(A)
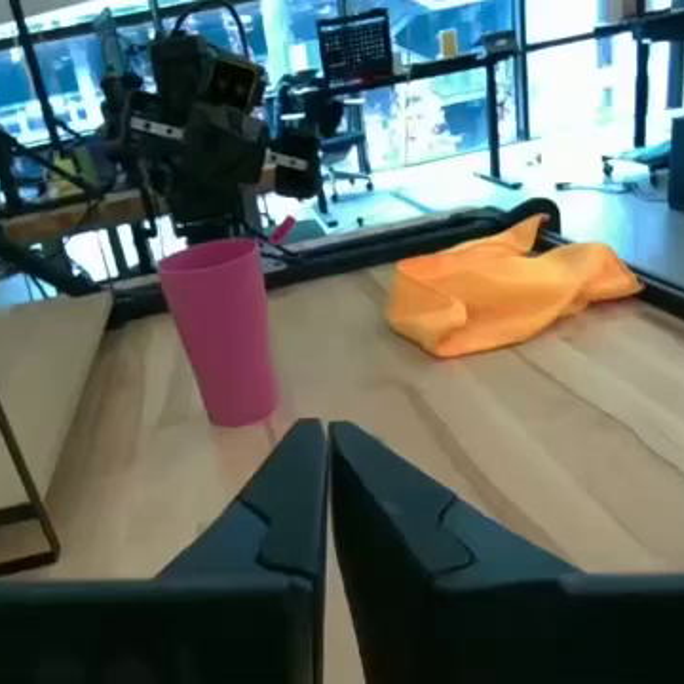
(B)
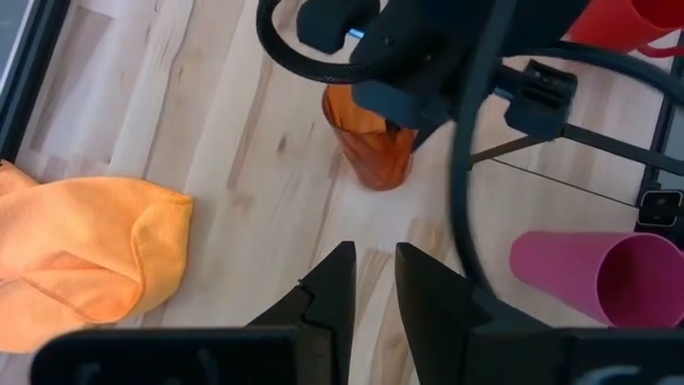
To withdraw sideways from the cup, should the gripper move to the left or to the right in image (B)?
Left.
